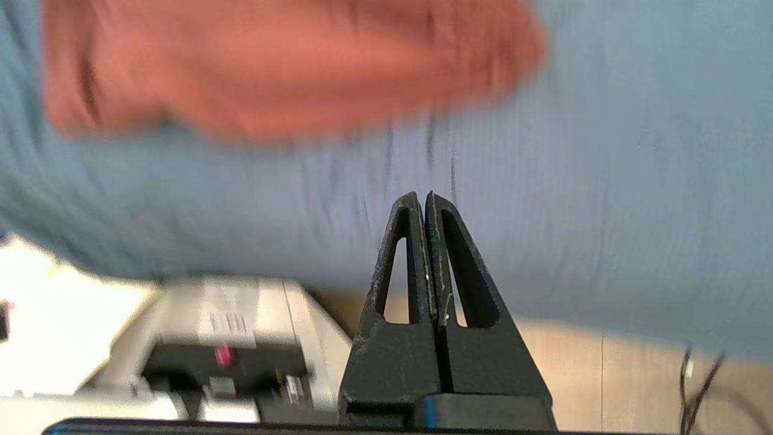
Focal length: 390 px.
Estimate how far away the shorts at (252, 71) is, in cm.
35.8
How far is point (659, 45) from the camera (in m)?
0.326
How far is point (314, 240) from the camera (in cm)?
39.2
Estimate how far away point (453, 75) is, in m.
0.318
